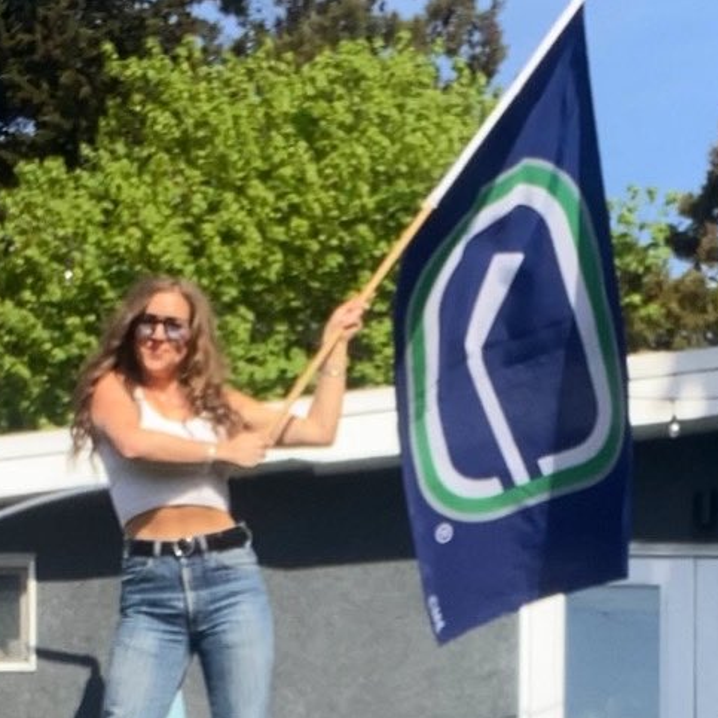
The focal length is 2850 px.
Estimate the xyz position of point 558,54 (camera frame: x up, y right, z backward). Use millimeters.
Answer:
(741, 484, -6923)

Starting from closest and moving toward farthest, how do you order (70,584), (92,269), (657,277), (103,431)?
(103,431), (70,584), (92,269), (657,277)

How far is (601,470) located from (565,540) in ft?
0.61

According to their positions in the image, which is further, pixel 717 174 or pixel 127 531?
pixel 717 174

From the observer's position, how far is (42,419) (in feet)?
102

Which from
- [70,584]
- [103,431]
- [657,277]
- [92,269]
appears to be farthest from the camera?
[657,277]

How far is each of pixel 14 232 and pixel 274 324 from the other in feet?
9.85

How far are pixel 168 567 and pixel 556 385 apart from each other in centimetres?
119

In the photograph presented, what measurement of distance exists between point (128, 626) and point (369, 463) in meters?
6.29

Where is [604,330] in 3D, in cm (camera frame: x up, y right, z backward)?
(7, 58, -674)

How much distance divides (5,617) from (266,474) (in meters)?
1.35

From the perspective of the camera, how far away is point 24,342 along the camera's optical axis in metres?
30.8

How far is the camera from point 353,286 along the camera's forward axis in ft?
104

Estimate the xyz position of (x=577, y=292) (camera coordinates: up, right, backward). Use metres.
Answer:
(0.16, 0.52, -6.77)

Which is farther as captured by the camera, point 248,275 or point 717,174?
point 717,174

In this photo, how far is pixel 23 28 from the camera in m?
33.6

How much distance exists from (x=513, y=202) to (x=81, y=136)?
27264 mm

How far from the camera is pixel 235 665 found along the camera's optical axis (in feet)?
19.7

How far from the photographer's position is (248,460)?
5.94 meters

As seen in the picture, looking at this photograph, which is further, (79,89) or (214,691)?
(79,89)

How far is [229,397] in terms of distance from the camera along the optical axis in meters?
6.12

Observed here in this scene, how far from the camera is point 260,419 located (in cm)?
612

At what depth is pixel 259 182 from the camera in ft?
103
